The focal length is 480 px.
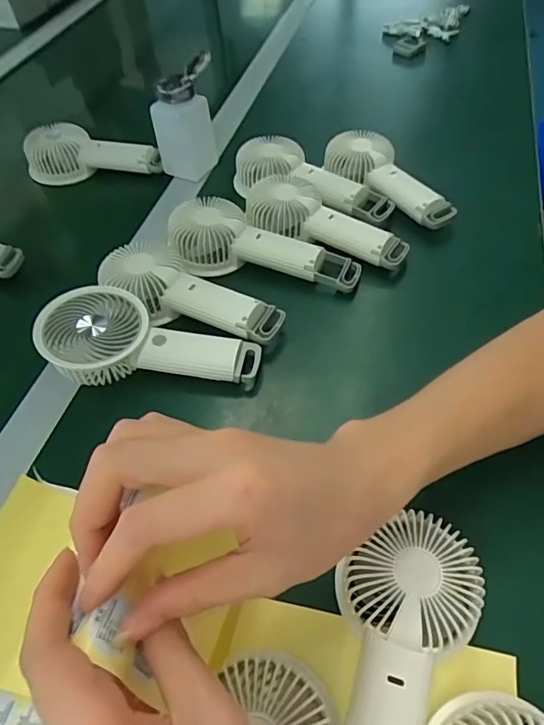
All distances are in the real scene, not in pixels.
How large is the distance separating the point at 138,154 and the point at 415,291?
1.257 ft

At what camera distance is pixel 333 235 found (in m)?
0.50

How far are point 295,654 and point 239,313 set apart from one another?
27.0 centimetres

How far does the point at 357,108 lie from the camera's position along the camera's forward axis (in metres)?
0.85

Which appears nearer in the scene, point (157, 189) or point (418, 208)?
point (418, 208)

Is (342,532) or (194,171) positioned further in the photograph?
(194,171)

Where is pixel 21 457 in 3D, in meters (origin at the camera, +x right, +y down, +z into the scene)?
(-0.215, 0.082, 0.417)

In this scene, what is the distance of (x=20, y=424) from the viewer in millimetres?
422

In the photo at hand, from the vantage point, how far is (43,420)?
423 mm

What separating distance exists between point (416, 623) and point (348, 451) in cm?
11.5

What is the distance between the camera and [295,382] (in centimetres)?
41.8

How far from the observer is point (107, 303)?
43.0cm

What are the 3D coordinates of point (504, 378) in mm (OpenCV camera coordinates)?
(135, 9, 277)

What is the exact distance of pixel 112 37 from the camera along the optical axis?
120.6cm

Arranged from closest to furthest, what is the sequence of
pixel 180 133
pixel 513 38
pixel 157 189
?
pixel 180 133, pixel 157 189, pixel 513 38

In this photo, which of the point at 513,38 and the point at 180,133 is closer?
the point at 180,133

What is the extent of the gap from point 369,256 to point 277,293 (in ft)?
0.33

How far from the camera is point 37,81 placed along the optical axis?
988 millimetres

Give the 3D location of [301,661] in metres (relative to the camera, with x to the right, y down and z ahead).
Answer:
(0.018, 0.181, 0.283)

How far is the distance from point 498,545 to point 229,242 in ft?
1.20

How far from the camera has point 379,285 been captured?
0.49 metres

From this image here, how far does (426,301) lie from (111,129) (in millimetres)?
977

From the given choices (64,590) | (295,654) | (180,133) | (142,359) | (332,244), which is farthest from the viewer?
(180,133)
